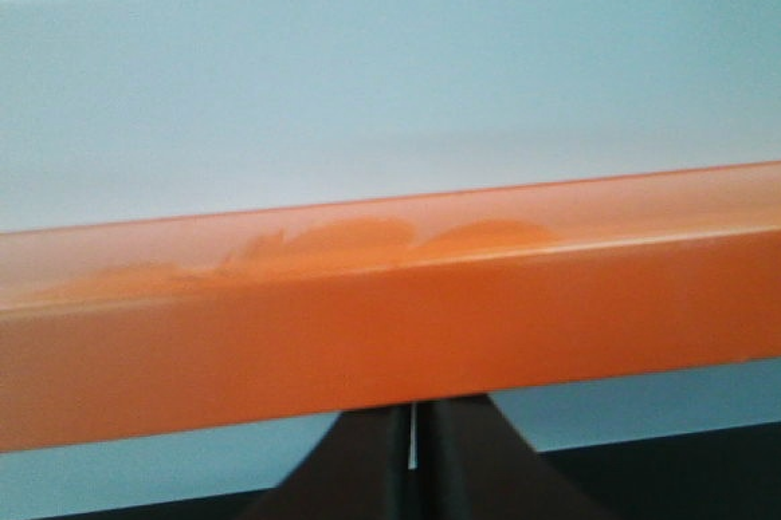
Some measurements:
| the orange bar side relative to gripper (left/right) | left |
